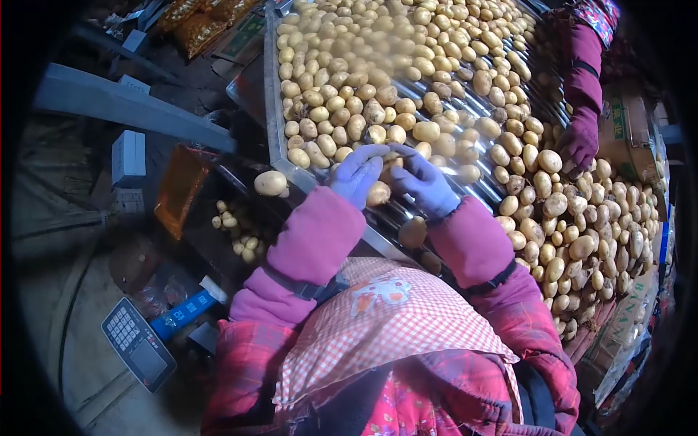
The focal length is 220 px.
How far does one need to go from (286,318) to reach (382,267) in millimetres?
177

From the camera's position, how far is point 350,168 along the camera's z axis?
0.284m

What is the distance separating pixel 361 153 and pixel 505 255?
249mm

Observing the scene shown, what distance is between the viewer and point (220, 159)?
1.110m

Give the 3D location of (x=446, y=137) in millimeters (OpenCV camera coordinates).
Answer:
(179, -162, 379)

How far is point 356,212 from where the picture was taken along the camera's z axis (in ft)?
0.906

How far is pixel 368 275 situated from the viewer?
36.0 cm

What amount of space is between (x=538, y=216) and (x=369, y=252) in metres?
0.390

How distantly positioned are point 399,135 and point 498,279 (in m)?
0.296

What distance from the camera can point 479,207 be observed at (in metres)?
0.265

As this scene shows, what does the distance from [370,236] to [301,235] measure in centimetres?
16.0

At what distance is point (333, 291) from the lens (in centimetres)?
31.9

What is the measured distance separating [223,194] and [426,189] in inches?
26.39

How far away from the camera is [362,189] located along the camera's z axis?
27.1 cm

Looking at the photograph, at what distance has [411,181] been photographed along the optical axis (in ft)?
0.960

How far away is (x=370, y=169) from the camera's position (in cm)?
27.2

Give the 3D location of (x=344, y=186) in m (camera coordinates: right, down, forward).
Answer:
(-0.010, -0.043, 0.265)

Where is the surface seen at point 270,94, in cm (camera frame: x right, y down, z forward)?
(-17.0, -26.3, 38.3)
